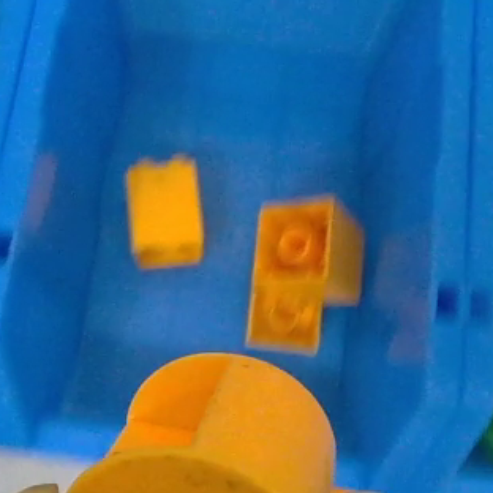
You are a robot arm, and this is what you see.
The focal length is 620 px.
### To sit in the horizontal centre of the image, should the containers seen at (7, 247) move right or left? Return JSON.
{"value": "right"}

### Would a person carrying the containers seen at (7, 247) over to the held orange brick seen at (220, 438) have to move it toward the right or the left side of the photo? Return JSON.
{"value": "right"}

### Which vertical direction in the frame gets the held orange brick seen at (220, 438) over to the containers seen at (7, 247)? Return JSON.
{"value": "up"}

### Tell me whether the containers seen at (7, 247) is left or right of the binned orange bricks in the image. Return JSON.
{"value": "left"}

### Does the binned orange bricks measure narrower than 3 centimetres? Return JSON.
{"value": false}

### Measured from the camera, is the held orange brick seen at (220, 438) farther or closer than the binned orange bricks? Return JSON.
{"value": "closer"}

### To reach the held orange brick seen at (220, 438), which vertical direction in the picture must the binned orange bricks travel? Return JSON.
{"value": "down"}

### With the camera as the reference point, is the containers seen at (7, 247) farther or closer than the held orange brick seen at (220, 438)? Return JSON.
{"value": "farther"}

